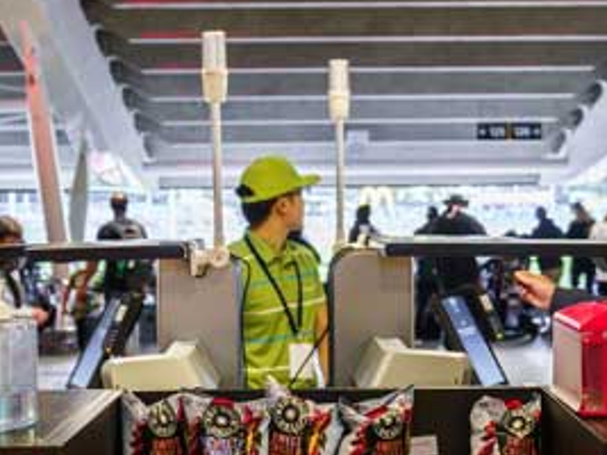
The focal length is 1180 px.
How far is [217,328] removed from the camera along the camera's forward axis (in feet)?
10.5

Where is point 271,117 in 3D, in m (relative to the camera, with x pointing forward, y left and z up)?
(15.80, 0.42, 1.46)

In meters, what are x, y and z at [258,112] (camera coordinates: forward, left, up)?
(15.68, 0.59, 1.50)

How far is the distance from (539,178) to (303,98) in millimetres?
5681

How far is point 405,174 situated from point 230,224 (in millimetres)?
3386

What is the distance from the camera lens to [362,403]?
6.83 ft

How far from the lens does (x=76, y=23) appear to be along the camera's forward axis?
1152 cm

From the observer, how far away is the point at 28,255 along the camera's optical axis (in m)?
2.81

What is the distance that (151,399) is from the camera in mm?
2068

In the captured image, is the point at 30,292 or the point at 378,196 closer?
the point at 30,292

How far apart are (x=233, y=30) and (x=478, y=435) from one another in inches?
413

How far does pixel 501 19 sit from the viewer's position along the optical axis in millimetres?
12133

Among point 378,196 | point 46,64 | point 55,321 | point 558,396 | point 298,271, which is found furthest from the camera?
point 378,196

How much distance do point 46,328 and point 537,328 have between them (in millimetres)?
5538

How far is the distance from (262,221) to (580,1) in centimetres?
875

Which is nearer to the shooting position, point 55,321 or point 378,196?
point 55,321

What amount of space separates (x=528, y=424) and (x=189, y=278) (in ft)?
4.86

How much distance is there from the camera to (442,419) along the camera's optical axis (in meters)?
2.04

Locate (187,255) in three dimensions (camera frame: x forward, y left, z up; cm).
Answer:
(310, 30, -8)

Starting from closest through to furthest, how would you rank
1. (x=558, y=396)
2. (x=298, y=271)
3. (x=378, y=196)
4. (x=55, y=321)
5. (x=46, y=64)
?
1. (x=558, y=396)
2. (x=298, y=271)
3. (x=46, y=64)
4. (x=55, y=321)
5. (x=378, y=196)

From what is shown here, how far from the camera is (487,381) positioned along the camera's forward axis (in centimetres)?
303

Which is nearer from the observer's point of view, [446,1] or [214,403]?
[214,403]

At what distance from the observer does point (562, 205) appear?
1969 centimetres
